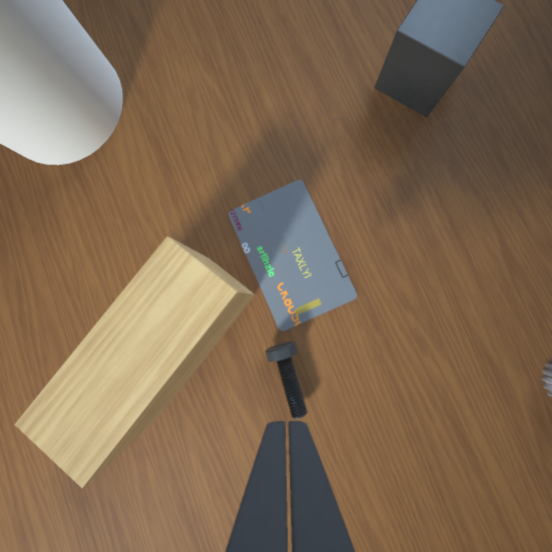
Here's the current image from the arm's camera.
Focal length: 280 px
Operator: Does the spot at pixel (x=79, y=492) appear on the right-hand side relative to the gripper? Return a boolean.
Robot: false
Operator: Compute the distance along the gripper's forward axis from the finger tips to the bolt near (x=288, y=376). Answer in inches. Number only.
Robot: 2.0
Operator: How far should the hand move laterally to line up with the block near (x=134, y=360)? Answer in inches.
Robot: left by 2.5
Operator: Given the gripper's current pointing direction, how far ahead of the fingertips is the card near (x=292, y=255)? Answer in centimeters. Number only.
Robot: 10.2
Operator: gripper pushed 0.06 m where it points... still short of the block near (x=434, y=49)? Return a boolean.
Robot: true
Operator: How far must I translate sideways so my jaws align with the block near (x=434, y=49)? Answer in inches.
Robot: right by 3.0
